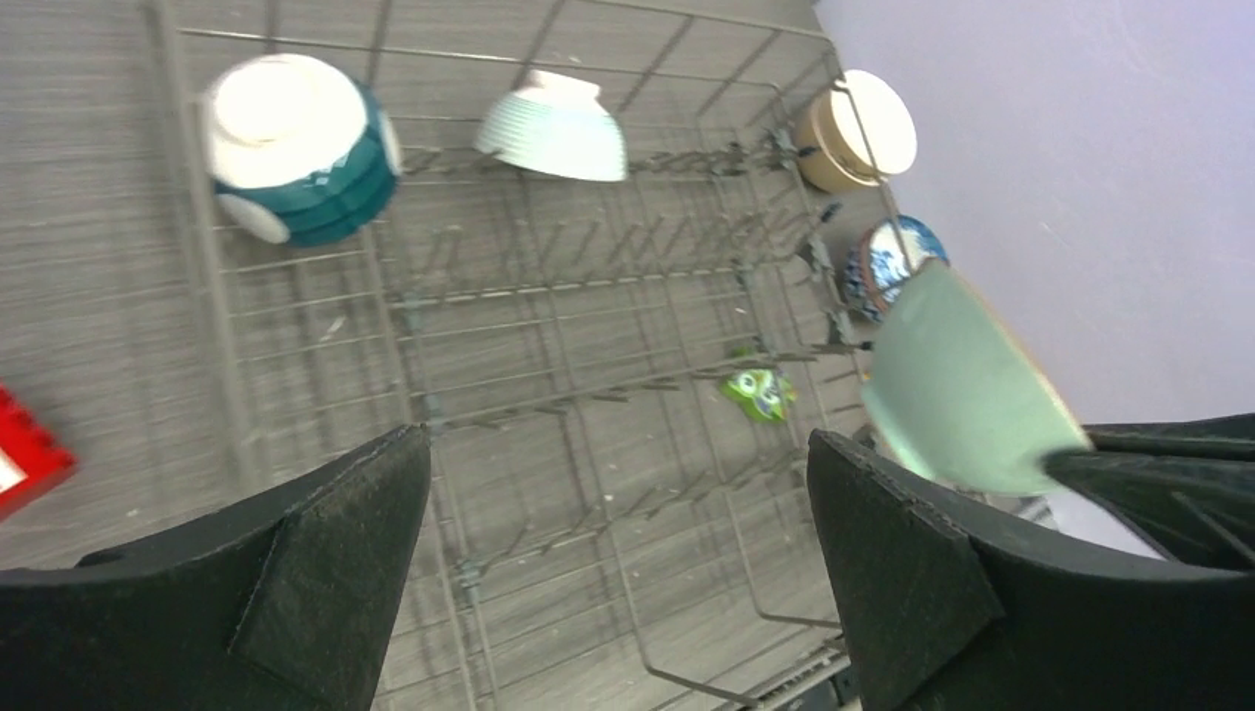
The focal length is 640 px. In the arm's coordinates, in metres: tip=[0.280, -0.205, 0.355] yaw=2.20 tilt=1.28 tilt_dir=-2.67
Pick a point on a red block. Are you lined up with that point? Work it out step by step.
Red block: pixel (37, 465)
Going straight down, the gripper lands at: (388, 543)
Offset right in the picture ≈ -0.186 m
Offset up in the picture ≈ 0.029 m
Picture right, in the arm's axes = (cos(yaw), sin(yaw)) = (cos(2.20), sin(2.20)) = (-0.589, 0.808)
Picture up, in the arm's axes = (-sin(yaw), cos(yaw)) = (-0.808, -0.589)
Move = offset right × picture right + offset up × picture up = -0.186 × (-0.589, 0.808) + 0.029 × (-0.808, -0.589) = (0.086, -0.167) m
Target = tip + move = (0.280, -0.205) + (0.086, -0.167) = (0.366, -0.372) m
Distance to move = √(0.086² + (-0.167)²) = 0.188 m
Lined up (within 0.02 m)? 0.188 ≥ 0.02, so no
